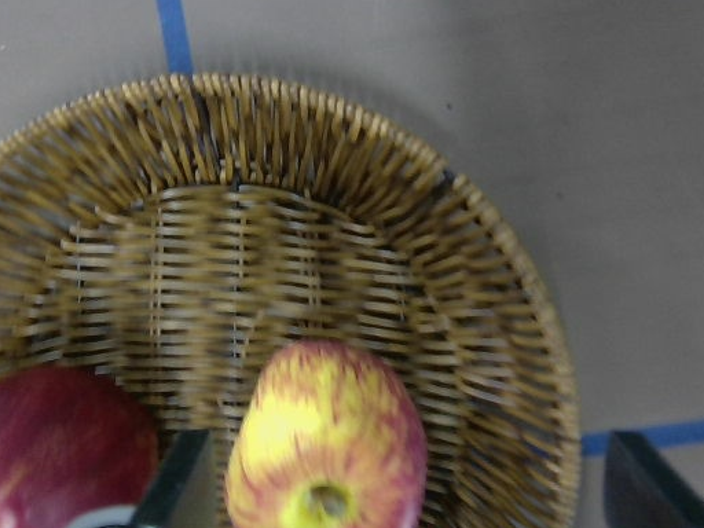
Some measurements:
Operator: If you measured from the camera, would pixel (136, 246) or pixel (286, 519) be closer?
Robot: pixel (286, 519)
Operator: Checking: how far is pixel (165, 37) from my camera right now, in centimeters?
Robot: 24.5
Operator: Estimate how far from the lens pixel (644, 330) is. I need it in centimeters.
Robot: 25.6
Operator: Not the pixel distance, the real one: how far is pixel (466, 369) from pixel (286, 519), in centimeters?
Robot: 9.1
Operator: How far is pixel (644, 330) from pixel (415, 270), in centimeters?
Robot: 9.5
